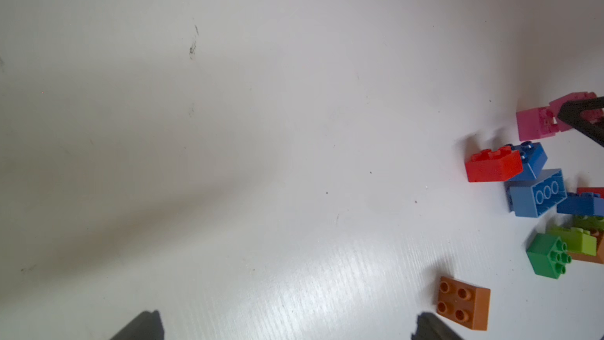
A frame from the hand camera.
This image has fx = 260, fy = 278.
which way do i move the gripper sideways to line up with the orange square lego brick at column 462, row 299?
right
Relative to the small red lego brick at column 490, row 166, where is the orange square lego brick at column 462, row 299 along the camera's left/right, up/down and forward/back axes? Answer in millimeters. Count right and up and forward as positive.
(-36, -108, -15)
